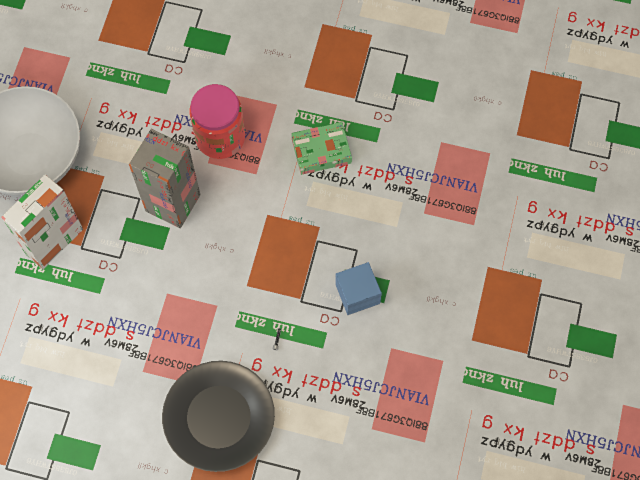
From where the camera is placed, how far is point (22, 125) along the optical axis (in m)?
2.148

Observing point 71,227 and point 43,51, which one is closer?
point 71,227

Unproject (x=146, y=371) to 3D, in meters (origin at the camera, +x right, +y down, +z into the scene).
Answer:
(-0.279, 0.211, 2.002)

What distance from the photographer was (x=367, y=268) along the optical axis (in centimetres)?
200.2

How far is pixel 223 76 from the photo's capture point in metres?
2.188

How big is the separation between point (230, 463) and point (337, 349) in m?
0.251

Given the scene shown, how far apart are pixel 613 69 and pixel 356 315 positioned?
64.3cm

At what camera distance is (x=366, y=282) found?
6.540 feet

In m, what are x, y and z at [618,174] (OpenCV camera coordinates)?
(0.508, -0.112, 2.121)

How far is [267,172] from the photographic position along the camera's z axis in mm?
2124

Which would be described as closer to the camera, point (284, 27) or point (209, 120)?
point (209, 120)

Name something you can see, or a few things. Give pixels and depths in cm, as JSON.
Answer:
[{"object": "plate", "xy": [218, 416], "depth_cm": 197.1}, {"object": "box", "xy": [165, 178], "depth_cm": 190.6}]

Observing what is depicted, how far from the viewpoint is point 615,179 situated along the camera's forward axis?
2.118 metres

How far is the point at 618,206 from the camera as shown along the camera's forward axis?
2.100 meters

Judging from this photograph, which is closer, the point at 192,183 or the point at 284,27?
the point at 192,183

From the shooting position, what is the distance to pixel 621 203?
2.102m

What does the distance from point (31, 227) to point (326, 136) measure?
52.0 cm

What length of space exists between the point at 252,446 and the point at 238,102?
55.5cm
